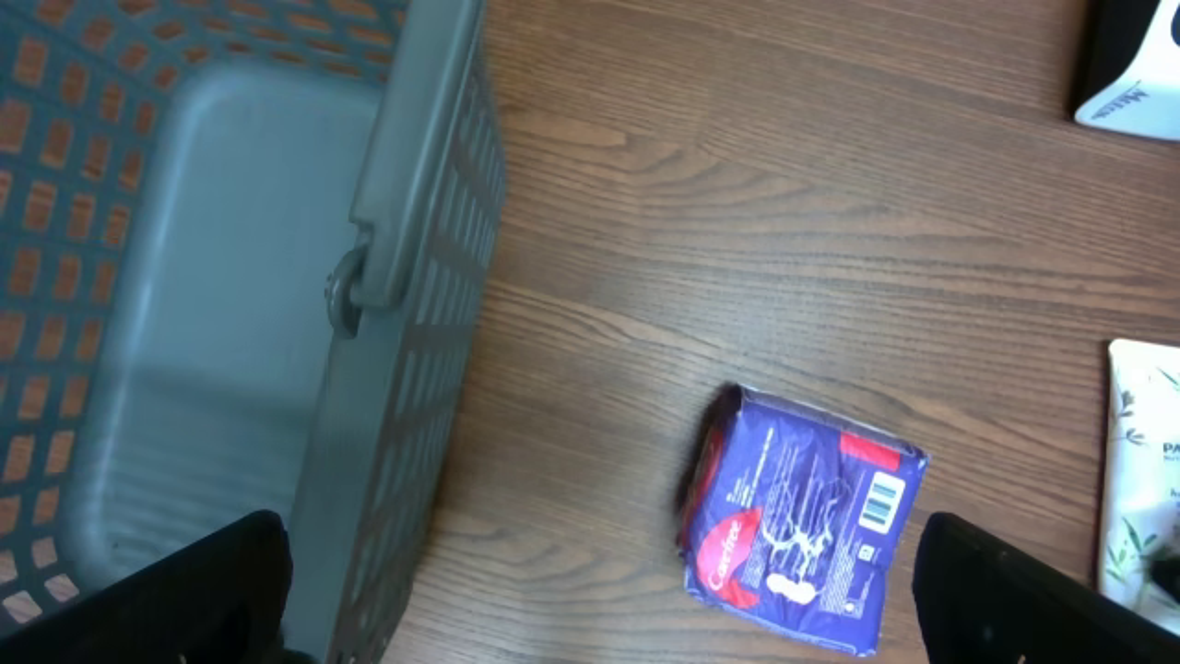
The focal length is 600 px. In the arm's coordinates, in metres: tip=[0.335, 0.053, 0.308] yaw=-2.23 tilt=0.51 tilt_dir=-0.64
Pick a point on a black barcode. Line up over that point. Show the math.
Black barcode: at (887, 487)
Going straight down, the gripper lands at: (596, 407)
Offset right in the picture: about 0.171 m
Offset up in the picture: about -0.042 m
Picture right, in the arm's axes = (cos(yaw), sin(yaw)) = (cos(-2.23), sin(-2.23)) = (-0.612, -0.790)
Picture up, in the arm's axes = (-sin(yaw), cos(yaw)) = (0.790, -0.612)
Move = offset right * picture right + offset up * picture up = 0.171 * (-0.612, -0.790) + (-0.042) * (0.790, -0.612) = (-0.138, -0.109) m
Target = tip + move = (0.335, 0.053) + (-0.138, -0.109) = (0.197, -0.056) m
Distance to move = sqrt((-0.138)^2 + (-0.109)^2) = 0.176 m
Lined up before the move (within 0.02 m)? 0.176 >= 0.02, so no
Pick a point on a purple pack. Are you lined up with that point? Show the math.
Purple pack: at (804, 486)
Going straight down, the gripper lands at: (596, 407)
Offset right in the picture: about 0.122 m
Offset up in the picture: about -0.041 m
Picture right, in the arm's axes = (cos(yaw), sin(yaw)) = (cos(-2.23), sin(-2.23)) = (-0.612, -0.790)
Picture up, in the arm's axes = (-sin(yaw), cos(yaw)) = (0.790, -0.612)
Move = offset right * picture right + offset up * picture up = 0.122 * (-0.612, -0.790) + (-0.041) * (0.790, -0.612) = (-0.107, -0.071) m
Target = tip + move = (0.335, 0.053) + (-0.107, -0.071) = (0.228, -0.018) m
Distance to move = sqrt((-0.107)^2 + (-0.071)^2) = 0.128 m
Lined up (within 0.02 m)? 0.128 >= 0.02, so no
